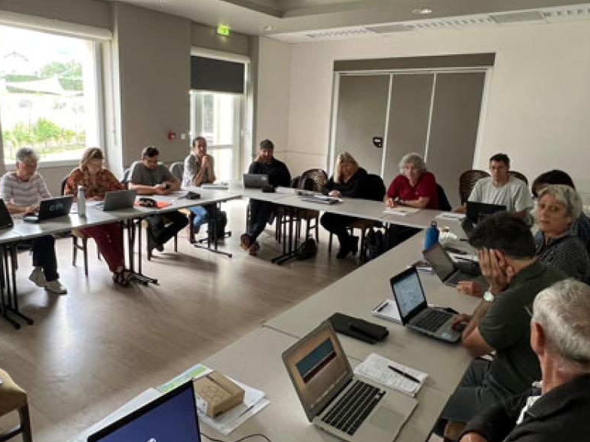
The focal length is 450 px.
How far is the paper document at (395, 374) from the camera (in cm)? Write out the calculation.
Endpoints: (359, 363), (422, 388)
Physical size ≈ 25.6 cm
Size in the image = sqrt((422 - 359)^2 + (388 - 363)^2) = 68 px
Depth = focal length * physical size / size in the image = 450 * 25.6 / 68 = 169.4 cm
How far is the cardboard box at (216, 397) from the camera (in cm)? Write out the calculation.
Endpoints: (195, 394), (245, 394)
Physical size ≈ 16.2 cm
Size in the image = 245 - 195 = 50 px
Depth = focal length * physical size / size in the image = 450 * 16.2 / 50 = 145.8 cm
